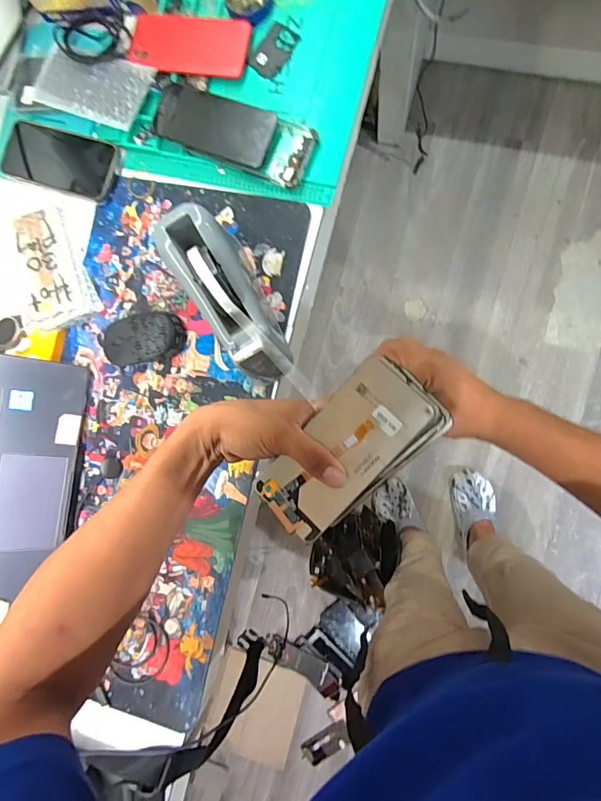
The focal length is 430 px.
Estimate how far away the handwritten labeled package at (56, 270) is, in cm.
58.1
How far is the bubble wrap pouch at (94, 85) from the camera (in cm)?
58.5
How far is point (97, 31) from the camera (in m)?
0.59
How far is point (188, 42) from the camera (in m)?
0.57
